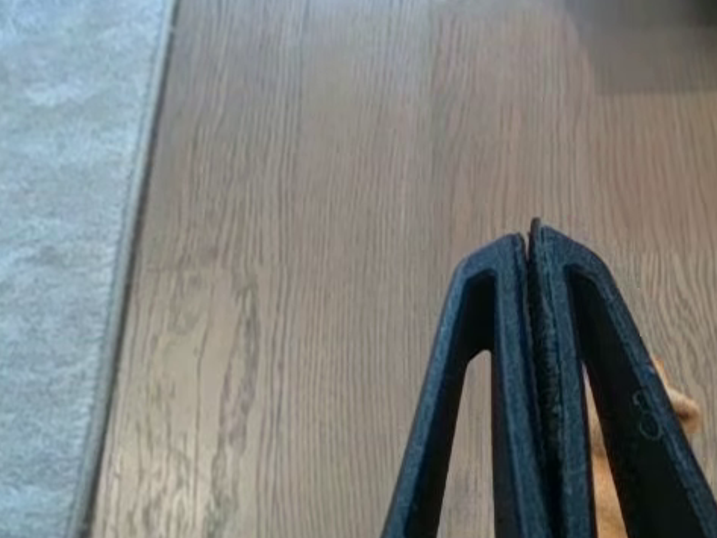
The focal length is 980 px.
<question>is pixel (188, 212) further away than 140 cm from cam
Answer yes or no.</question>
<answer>no</answer>
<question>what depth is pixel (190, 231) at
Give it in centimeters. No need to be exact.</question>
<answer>approx. 88 cm</answer>
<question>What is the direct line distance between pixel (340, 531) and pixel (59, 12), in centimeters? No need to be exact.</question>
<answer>approx. 64 cm</answer>
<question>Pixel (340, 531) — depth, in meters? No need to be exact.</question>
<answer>approx. 0.71 m</answer>
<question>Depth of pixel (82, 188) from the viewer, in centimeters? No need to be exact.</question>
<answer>approx. 91 cm</answer>
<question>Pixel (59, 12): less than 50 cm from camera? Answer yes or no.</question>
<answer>no</answer>
